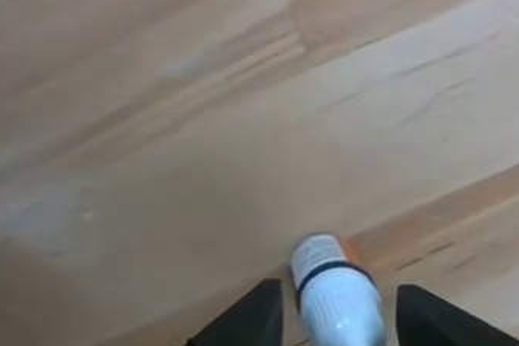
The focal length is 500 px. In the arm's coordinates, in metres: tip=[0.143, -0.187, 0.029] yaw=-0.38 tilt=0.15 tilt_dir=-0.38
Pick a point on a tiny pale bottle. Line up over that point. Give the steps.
Tiny pale bottle: at (337, 311)
Going straight down, the gripper lands at: (340, 302)
Offset right in the image ~ -0.004 m
Offset up in the image ~ 0.004 m
Image right, in the arm's axes = (cos(yaw), sin(yaw)) = (cos(-0.38), sin(-0.38)) = (0.929, -0.371)
Image up, in the arm's axes = (-sin(yaw), cos(yaw)) = (0.371, 0.929)
Move = offset right * image right + offset up * image up = -0.004 * (0.929, -0.371) + 0.004 * (0.371, 0.929) = (-0.002, 0.005) m
New position = tip + move = (0.143, -0.187) + (-0.002, 0.005) = (0.141, -0.182) m
Distance to move = sqrt((-0.002)**2 + 0.005**2) = 0.005 m
Lined up to begin with (within 0.02 m)? 0.005 < 0.02, so yes
